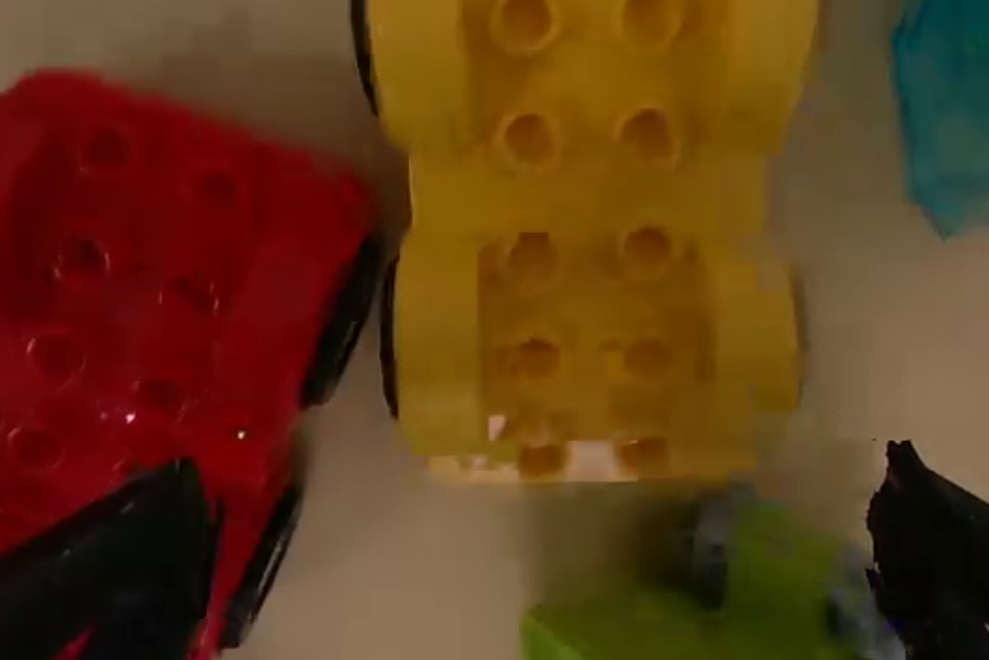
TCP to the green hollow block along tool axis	1 centimeter
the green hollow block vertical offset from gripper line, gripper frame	down: 4 centimeters
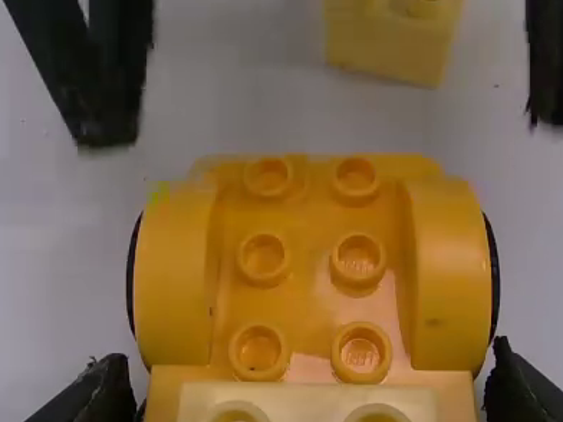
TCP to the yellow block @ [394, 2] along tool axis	7 centimeters
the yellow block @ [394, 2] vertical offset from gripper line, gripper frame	up: 5 centimeters
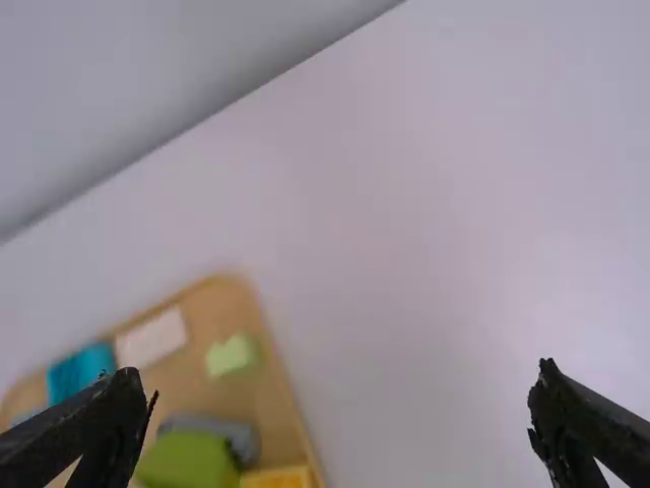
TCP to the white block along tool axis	20 centimeters
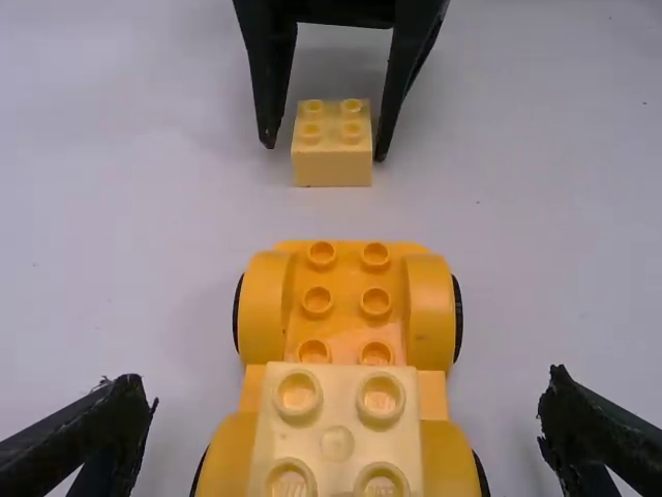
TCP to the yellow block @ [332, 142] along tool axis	9 centimeters
